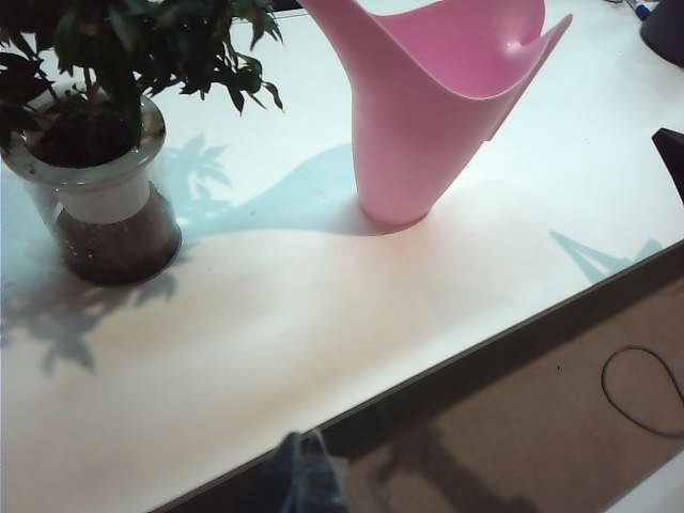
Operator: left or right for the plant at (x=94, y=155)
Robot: Left.
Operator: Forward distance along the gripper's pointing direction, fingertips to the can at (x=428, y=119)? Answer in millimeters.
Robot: 313 millimeters from the fingertips.
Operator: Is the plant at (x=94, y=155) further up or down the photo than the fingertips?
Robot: The plant at (x=94, y=155) is further up in the photo.
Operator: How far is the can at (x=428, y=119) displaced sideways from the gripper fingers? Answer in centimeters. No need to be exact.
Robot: From here, 7 centimeters to the right.
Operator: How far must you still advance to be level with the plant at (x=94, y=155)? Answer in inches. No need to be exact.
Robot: Estimated 11 inches.
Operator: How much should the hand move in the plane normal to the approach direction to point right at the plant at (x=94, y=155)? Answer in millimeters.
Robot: It's 177 millimeters to the left and 26 millimeters down in the gripper's frame.
